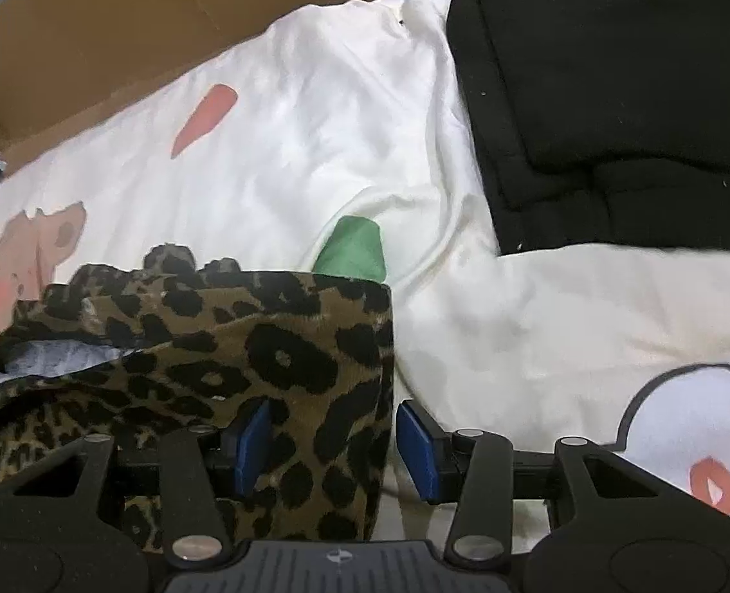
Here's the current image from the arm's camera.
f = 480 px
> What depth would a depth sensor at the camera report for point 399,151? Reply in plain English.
Point 399,151 has a depth from the camera of 26.7 cm.
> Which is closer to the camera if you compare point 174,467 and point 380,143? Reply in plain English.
Of the two, point 174,467 and point 380,143, the one nearest the camera is point 174,467.
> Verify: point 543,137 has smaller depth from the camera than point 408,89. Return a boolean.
True
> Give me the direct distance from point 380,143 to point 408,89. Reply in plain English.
A string stretched from point 380,143 to point 408,89 would measure 5.1 cm.
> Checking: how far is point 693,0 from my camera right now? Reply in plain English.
The depth at point 693,0 is 19.4 cm.
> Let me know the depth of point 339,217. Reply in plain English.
Point 339,217 appears at a camera distance of 25.1 cm.
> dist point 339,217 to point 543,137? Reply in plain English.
As the crow flies, point 339,217 to point 543,137 is 11.3 cm.
